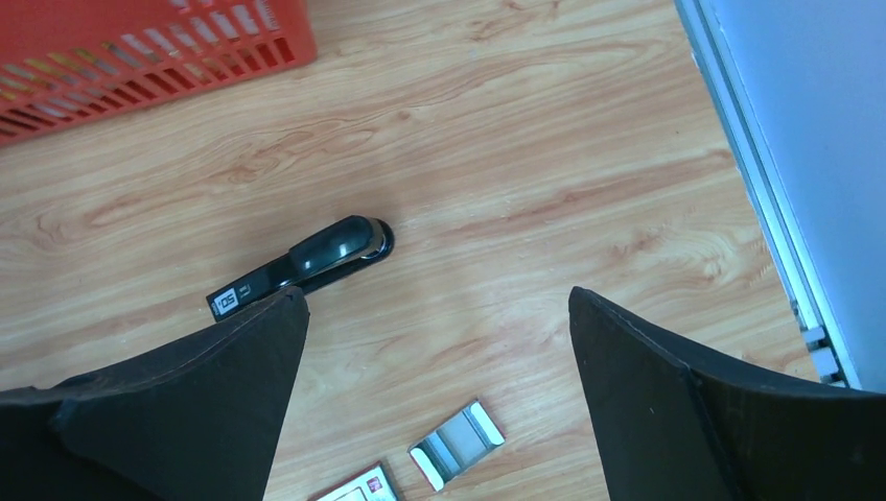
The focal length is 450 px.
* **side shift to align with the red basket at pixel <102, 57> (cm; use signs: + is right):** -22.8
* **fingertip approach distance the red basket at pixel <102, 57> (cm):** 20.8
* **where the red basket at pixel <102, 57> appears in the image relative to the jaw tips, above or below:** above
